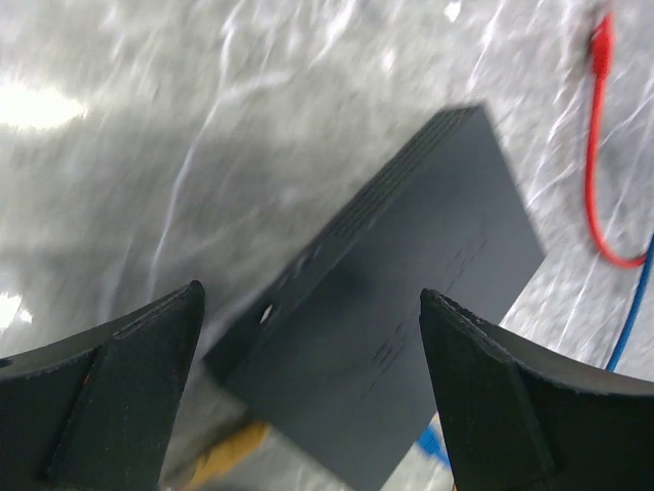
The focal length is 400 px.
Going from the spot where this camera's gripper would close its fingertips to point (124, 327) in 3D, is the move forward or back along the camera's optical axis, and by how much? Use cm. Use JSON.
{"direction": "back", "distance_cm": 5.0}

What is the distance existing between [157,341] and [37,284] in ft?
0.17

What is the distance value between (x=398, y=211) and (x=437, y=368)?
63mm

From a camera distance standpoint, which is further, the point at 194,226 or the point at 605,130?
the point at 605,130

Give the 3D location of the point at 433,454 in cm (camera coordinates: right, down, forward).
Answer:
(6.7, 12.7, 24.4)

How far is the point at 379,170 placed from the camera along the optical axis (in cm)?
18.3

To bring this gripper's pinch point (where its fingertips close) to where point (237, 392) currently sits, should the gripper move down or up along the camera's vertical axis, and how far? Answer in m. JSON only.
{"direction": "down", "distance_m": 0.031}

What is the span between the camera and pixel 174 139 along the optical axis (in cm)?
13.8

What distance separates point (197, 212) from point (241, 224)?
1.7cm

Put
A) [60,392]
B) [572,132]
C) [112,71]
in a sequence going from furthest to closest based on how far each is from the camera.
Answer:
[572,132] > [112,71] > [60,392]

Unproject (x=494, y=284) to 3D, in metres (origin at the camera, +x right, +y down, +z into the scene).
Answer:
(0.084, 0.018, 0.198)

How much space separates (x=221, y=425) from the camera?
0.553 feet

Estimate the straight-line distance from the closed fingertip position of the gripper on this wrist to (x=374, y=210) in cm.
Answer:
4.2

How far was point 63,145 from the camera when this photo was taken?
12.3 cm

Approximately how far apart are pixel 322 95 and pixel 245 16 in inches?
1.57

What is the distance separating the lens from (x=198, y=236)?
14.9 centimetres

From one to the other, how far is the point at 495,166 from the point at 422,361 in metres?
0.10

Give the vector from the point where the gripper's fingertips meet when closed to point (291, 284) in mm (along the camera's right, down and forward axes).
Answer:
(-7, -4, 4)

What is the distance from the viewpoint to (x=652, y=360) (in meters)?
0.39

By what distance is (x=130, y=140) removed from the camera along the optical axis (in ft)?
0.43

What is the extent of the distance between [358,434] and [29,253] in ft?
0.46

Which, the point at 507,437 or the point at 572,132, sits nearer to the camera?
the point at 507,437

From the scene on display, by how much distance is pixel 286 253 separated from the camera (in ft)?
0.55

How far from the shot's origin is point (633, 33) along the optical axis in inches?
10.33

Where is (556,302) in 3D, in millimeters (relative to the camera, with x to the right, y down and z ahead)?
(163, 38, 281)

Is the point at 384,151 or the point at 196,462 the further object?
the point at 384,151

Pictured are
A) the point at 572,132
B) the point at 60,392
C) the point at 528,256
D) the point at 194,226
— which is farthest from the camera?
the point at 572,132
